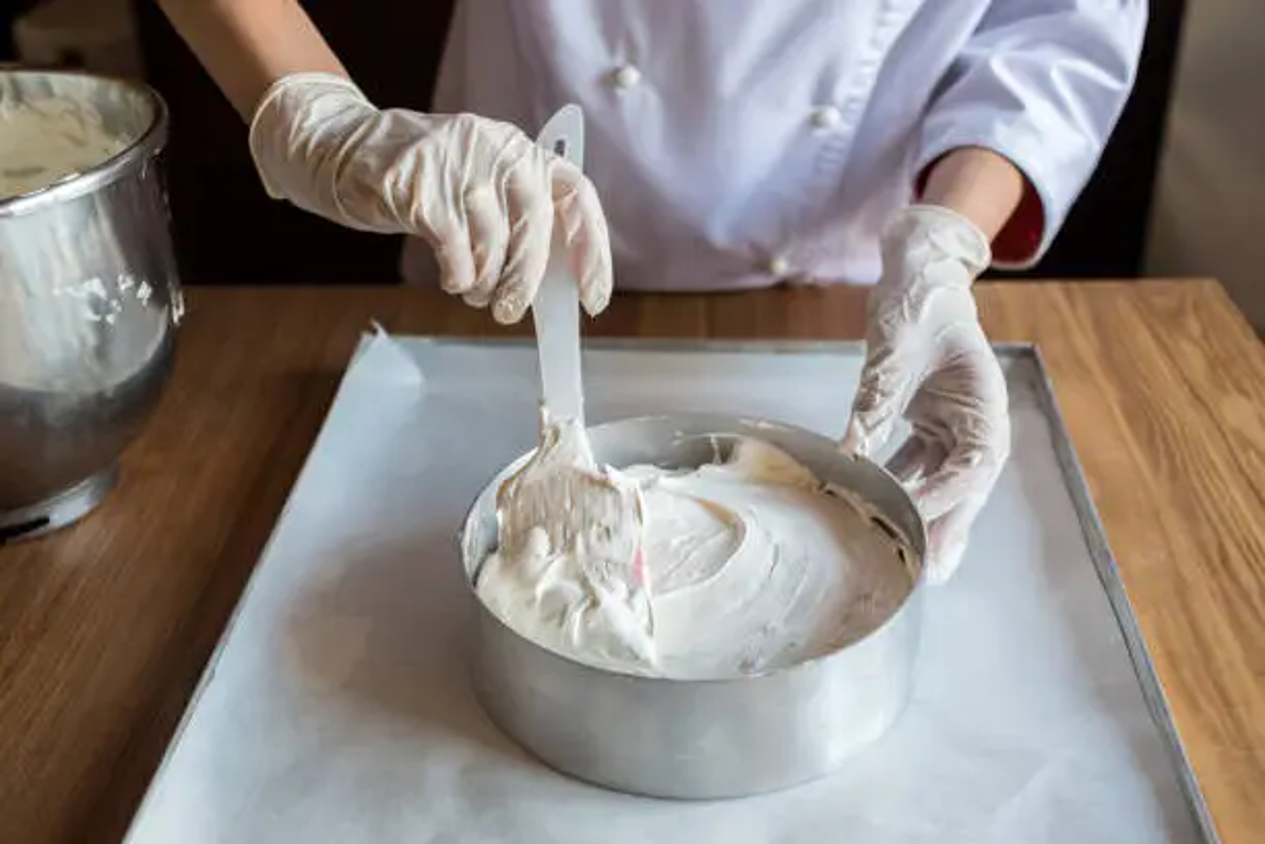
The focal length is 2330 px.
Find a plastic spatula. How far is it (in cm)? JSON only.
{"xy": [569, 454], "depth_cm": 102.8}
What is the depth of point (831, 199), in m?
1.294
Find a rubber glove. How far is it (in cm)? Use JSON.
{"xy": [935, 375], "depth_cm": 112.1}
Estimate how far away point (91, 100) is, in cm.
113.1
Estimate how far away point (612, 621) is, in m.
0.968
